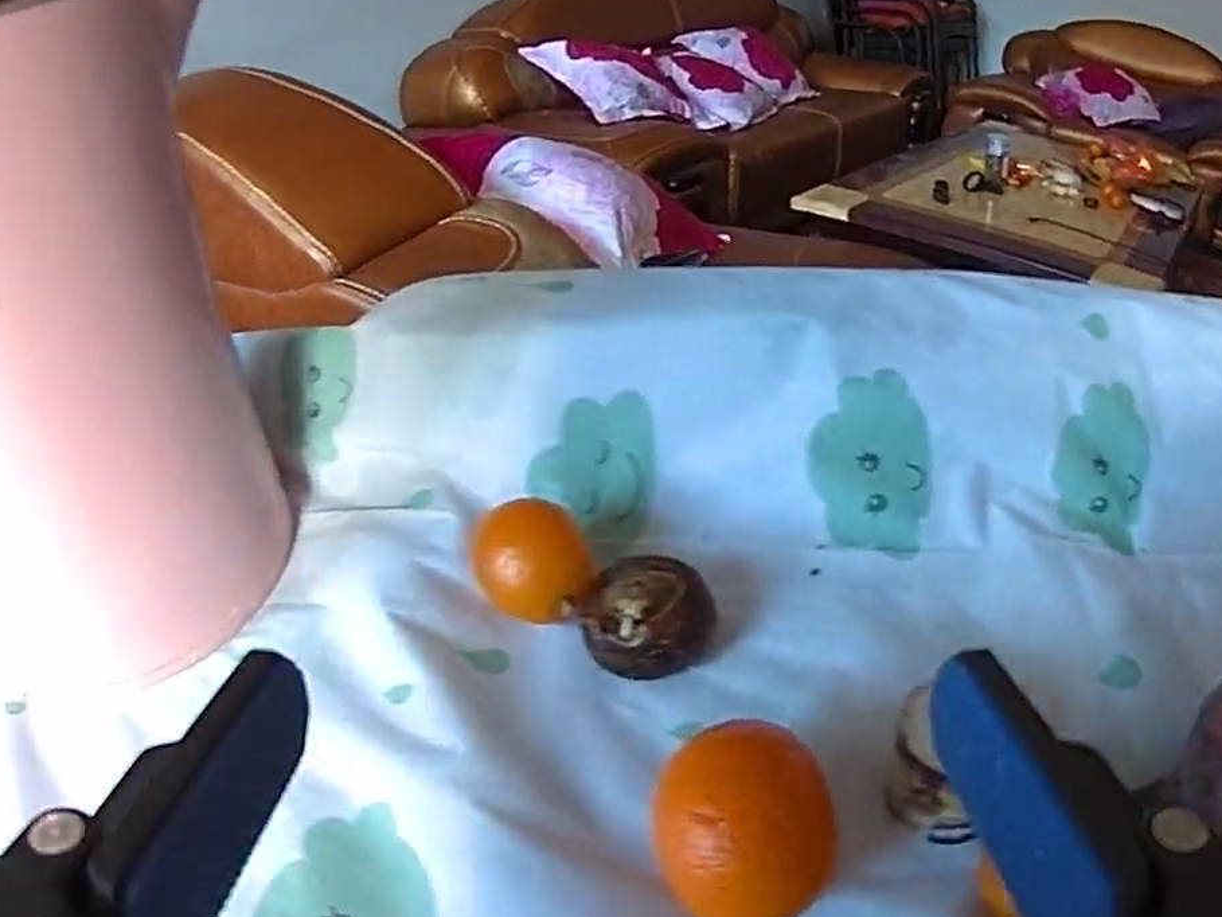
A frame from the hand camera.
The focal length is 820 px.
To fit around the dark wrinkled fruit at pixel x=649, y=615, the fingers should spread 3.8cm.
